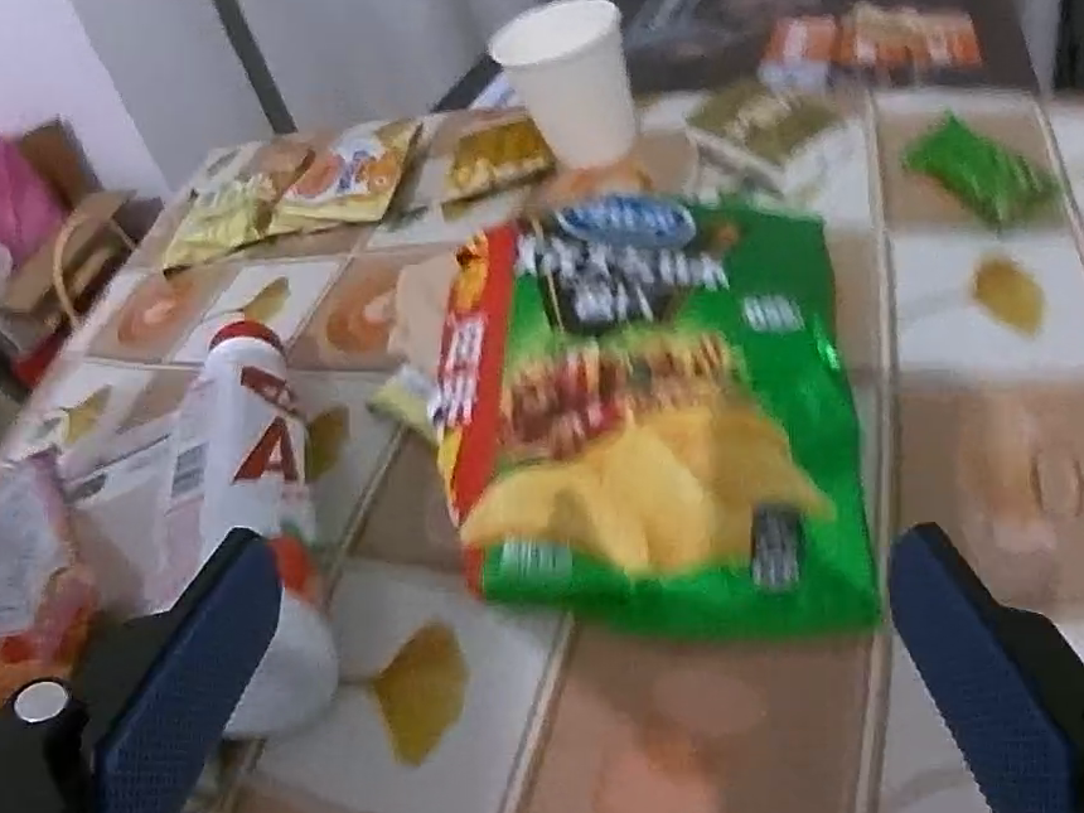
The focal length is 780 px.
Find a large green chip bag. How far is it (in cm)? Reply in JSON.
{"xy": [669, 407], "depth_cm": 24.7}
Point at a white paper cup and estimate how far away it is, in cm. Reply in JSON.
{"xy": [574, 90], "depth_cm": 40.6}
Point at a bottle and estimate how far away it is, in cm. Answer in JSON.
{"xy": [246, 455], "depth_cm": 25.5}
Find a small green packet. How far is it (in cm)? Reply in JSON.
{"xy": [976, 165], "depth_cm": 33.3}
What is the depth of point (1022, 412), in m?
0.253
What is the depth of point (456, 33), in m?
1.138
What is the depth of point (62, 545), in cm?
25.1
